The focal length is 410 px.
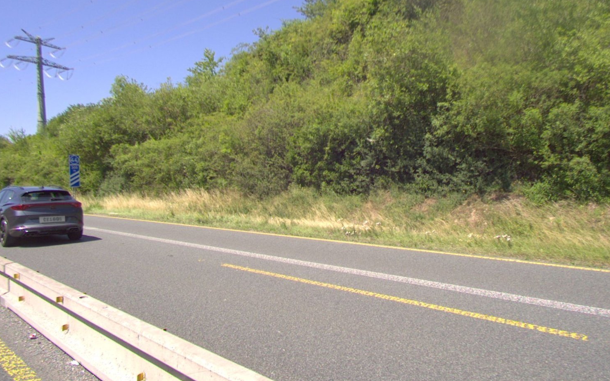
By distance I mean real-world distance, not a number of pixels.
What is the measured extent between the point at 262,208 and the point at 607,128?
1145cm

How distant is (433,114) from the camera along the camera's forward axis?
1315 centimetres

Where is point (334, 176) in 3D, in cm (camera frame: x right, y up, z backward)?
(109, 49, -1526)

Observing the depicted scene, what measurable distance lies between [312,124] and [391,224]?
6.01 metres

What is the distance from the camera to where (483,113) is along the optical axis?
37.9ft

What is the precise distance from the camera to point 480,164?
39.8 ft

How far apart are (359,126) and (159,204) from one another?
14.1 metres

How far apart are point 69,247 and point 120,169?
18.9 meters

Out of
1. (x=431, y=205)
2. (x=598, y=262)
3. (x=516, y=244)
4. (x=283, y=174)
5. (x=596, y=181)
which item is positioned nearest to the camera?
(x=598, y=262)

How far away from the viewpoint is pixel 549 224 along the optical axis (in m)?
9.91

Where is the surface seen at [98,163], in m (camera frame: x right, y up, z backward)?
(-15.50, 1.95, -30.88)

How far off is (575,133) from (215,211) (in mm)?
13330

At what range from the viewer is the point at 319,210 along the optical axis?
15.2 m

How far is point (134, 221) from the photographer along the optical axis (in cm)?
1867

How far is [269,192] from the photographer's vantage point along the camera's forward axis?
703 inches

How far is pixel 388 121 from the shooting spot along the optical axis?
537 inches

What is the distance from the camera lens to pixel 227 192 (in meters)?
20.0

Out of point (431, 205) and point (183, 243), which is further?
point (431, 205)

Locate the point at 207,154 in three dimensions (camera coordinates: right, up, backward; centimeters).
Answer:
(-519, 187, -2188)

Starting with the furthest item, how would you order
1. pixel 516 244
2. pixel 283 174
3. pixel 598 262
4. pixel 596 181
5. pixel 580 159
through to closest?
pixel 283 174 → pixel 580 159 → pixel 596 181 → pixel 516 244 → pixel 598 262

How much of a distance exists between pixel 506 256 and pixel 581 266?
1369mm

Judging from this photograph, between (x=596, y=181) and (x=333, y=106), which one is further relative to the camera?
(x=333, y=106)
